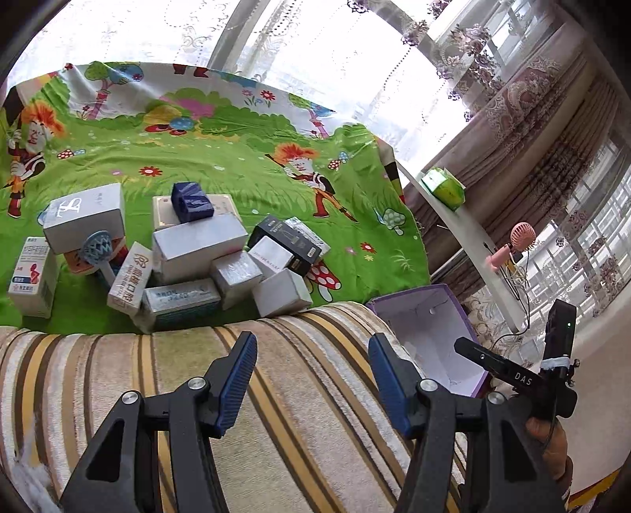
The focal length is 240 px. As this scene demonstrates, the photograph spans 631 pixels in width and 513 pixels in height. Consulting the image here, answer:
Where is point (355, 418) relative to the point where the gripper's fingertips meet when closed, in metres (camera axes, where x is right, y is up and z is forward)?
(0.029, -0.057, 0.002)

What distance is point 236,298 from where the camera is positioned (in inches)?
9.23

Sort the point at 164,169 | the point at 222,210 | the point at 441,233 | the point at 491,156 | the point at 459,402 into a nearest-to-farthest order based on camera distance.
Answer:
the point at 459,402 < the point at 222,210 < the point at 164,169 < the point at 491,156 < the point at 441,233

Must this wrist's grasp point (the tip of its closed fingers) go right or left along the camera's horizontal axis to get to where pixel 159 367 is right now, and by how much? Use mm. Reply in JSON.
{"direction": "left", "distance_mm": 93}

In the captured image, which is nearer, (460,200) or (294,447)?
(294,447)

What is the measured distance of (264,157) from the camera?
48.4cm

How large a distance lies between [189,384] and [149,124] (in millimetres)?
548

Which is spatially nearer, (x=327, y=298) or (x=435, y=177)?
(x=327, y=298)

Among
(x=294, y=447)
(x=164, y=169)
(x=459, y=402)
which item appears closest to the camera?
(x=459, y=402)

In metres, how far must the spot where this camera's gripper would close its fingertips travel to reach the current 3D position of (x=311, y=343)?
0.056

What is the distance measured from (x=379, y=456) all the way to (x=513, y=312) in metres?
0.625

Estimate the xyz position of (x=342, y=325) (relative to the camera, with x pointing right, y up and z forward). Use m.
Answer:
(0.028, -0.048, 0.220)

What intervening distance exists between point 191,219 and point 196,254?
0.119 ft

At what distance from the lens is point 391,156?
53.4 centimetres

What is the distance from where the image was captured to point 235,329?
0.189 metres

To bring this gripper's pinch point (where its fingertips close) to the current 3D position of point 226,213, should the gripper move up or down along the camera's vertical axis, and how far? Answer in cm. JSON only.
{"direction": "up", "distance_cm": 9.5}

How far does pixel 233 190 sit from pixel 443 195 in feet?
2.062

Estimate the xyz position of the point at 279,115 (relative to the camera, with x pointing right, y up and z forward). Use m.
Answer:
(-0.087, 0.426, 0.556)

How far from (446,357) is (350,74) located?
2.850ft

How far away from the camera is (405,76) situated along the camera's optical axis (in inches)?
23.33

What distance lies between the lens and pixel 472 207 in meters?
1.078

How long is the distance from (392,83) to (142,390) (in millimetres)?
942

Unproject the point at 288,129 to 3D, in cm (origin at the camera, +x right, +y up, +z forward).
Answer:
(-6.0, 38.0, 56.2)

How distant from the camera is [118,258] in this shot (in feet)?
0.597

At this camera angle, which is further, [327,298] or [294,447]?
[327,298]

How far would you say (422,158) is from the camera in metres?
0.925

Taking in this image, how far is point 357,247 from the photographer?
1.424ft
